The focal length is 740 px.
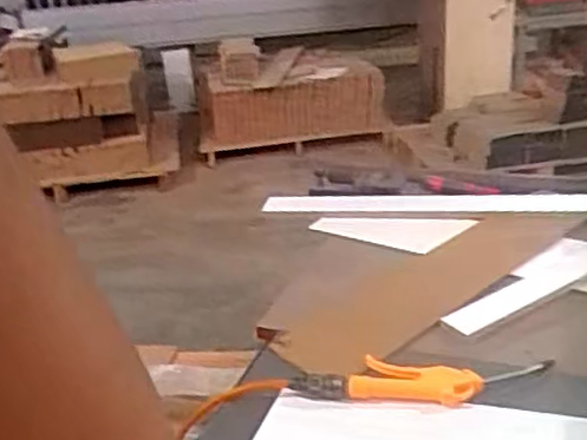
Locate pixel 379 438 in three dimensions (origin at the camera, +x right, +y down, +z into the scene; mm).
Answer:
(86, 218, 738)

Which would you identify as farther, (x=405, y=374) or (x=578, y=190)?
(x=578, y=190)

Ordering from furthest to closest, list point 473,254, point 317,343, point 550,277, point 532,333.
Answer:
point 317,343
point 473,254
point 550,277
point 532,333

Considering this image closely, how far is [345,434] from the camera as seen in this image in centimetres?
75.2

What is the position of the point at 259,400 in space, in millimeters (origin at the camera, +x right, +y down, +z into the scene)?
(-37, 195, 804)

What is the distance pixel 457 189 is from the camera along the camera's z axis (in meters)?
1.22

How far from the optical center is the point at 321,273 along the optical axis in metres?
1.23

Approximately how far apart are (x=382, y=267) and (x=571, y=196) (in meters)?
0.32

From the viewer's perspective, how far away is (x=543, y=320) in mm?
910

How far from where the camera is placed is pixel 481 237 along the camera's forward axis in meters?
1.12

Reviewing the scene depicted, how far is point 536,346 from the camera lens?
85.2 centimetres

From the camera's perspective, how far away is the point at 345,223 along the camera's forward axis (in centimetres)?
119.6

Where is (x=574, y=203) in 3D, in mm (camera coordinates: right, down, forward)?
(442, -26, 1154)

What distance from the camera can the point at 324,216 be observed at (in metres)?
1.20

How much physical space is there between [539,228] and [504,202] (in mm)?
69

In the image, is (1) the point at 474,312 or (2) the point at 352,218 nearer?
(1) the point at 474,312

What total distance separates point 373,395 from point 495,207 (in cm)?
49.1

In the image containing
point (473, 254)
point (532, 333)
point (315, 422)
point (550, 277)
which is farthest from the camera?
point (473, 254)

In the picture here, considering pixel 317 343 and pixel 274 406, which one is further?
pixel 317 343

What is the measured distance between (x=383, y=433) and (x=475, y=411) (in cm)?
9.7

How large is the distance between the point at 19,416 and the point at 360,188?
1121mm

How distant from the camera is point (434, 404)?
0.76m

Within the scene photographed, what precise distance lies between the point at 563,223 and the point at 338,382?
545 mm
